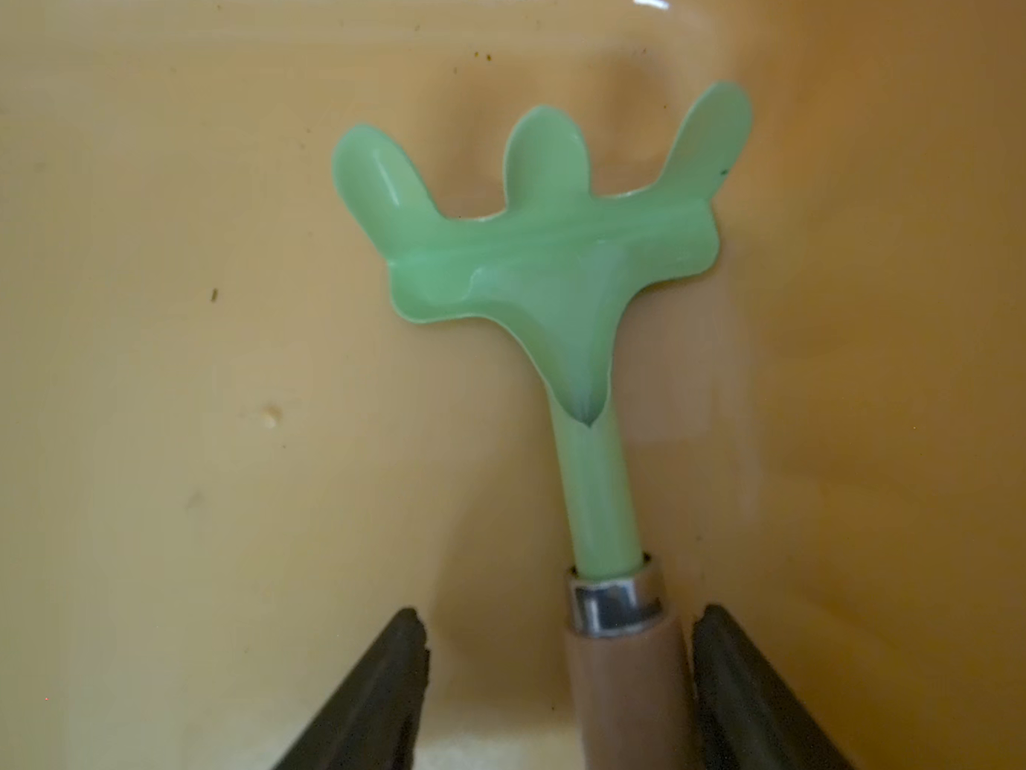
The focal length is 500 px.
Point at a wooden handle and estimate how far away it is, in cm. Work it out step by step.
Position in the image: (629, 677)
Endpoints: (580, 725), (693, 706)
Span in pixels = sqrt((693 - 580)^2 + (725 - 706)^2) = 115 px
Real span ≈ 2.0 cm
Depth = focal length * real span / span in pixels = 500 * 2.0 / 115 = 8.7 cm
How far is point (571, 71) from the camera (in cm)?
11.5
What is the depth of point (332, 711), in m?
0.070
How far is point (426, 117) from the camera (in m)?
0.116
